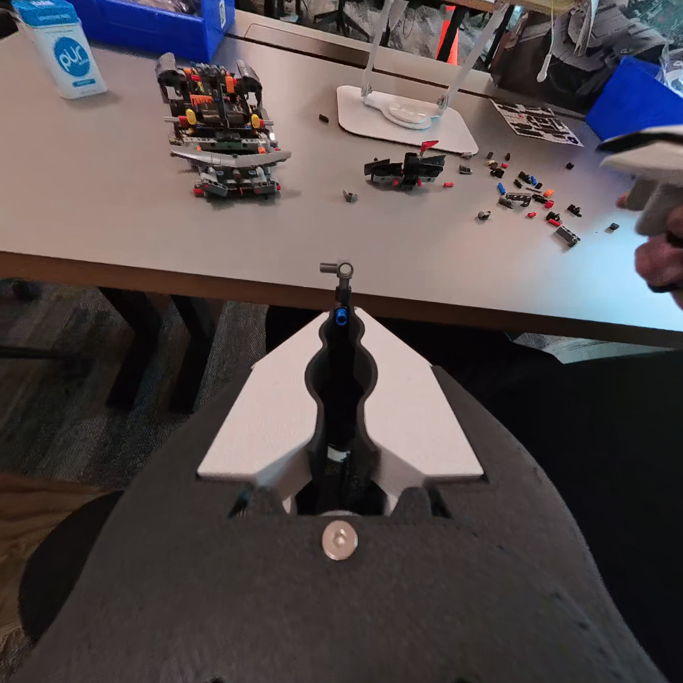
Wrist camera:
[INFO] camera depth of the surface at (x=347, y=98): 471 mm
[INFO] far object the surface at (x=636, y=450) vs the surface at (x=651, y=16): the surface at (x=651, y=16)
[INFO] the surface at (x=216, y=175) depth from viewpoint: 291 mm
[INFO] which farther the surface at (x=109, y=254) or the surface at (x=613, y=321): the surface at (x=613, y=321)
